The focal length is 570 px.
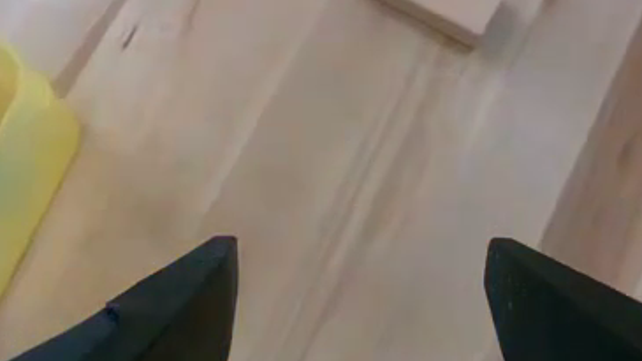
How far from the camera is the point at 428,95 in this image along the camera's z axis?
0.259m

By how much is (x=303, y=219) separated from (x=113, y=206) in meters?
0.087

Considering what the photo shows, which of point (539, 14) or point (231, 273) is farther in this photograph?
point (539, 14)

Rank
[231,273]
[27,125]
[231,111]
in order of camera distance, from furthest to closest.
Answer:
[231,111], [27,125], [231,273]

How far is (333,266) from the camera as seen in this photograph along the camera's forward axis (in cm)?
24.9

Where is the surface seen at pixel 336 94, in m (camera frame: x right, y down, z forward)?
(0.007, -0.040, 0.262)

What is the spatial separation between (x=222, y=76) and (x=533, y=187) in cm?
15.0

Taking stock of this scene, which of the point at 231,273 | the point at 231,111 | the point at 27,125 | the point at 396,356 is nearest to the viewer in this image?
the point at 231,273

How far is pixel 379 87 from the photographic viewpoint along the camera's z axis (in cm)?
26.1

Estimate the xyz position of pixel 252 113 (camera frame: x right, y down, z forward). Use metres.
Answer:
(-0.032, -0.031, 0.262)

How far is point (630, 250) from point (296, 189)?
0.147 metres

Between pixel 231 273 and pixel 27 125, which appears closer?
pixel 231 273

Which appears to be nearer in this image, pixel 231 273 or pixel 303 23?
pixel 231 273

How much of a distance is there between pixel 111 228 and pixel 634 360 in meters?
0.230

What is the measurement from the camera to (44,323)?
0.251 meters

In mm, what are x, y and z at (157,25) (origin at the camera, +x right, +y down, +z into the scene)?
(-79, -75, 272)

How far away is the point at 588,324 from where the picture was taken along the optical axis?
0.076 meters

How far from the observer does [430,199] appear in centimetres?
25.2

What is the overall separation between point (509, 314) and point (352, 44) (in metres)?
0.189

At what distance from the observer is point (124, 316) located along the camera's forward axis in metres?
0.072

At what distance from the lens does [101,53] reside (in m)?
0.271

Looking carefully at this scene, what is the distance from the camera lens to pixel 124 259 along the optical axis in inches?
9.99

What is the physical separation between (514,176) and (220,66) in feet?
0.470
